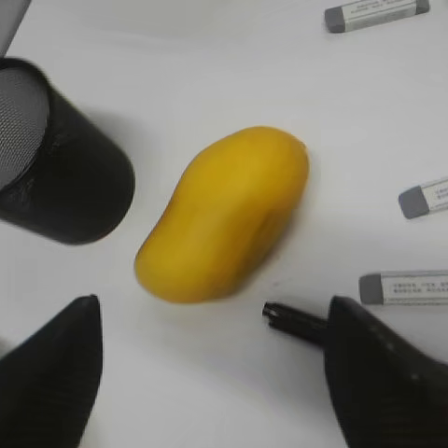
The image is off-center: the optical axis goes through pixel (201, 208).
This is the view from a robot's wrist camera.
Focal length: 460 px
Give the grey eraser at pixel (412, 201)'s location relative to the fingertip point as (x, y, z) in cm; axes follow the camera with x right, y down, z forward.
(11.1, -3.9, 12.9)

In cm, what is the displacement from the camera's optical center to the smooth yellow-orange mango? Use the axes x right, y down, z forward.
(1.7, -0.5, 23.3)

